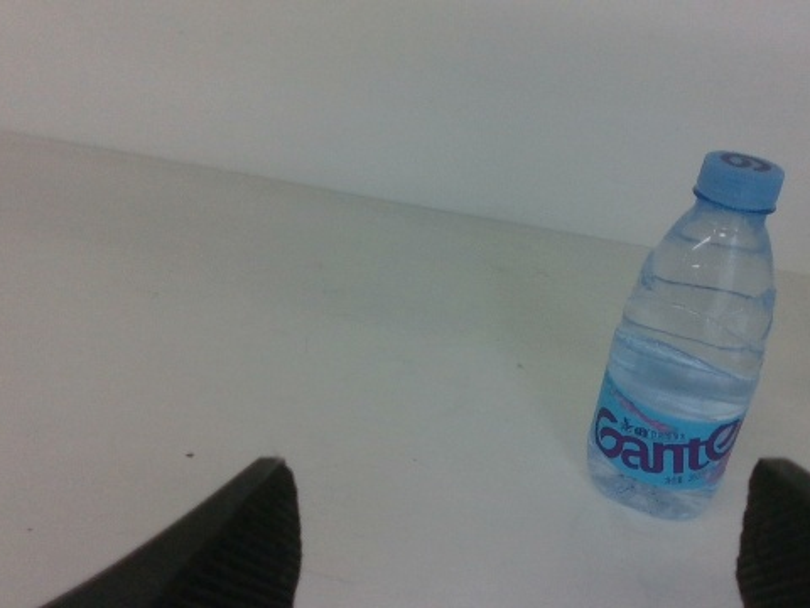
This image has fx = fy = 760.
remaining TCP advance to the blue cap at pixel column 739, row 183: 0.19 m
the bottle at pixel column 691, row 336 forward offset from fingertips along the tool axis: 0.19 m
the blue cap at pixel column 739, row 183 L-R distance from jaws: right: 0.09 m
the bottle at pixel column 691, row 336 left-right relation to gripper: right
